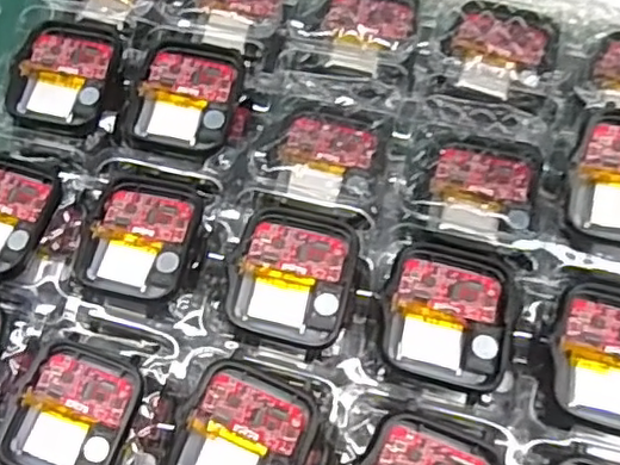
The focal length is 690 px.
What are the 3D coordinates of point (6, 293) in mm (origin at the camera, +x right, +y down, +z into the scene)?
(-104, 21, 221)

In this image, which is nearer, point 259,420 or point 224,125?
point 259,420

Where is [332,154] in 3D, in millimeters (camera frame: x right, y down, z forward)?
(6, -28, 256)

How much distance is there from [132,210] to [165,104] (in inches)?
1.67

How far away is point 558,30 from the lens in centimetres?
27.2

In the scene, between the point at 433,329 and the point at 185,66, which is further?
the point at 185,66

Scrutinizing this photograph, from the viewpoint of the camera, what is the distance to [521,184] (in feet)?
0.836

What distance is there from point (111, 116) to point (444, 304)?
0.422 ft

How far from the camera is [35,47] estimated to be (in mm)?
249

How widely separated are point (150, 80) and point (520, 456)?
0.171 m

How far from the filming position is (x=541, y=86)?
0.873 feet

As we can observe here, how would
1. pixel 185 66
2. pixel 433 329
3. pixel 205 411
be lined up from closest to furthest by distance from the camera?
pixel 205 411
pixel 433 329
pixel 185 66

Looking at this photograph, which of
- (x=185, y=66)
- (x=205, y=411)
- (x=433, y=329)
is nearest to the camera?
(x=205, y=411)

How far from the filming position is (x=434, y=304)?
22.9cm

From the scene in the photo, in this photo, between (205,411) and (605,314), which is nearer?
(205,411)

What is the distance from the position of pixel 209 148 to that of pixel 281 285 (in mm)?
55

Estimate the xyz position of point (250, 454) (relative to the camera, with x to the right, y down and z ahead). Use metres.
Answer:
(-0.018, 0.067, 0.206)

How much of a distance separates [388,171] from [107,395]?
12.1 centimetres

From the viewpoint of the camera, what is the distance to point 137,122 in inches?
9.60

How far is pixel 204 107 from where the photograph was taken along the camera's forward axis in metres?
0.247

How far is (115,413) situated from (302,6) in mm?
166

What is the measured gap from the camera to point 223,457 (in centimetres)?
20.4

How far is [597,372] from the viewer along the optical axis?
0.227 meters
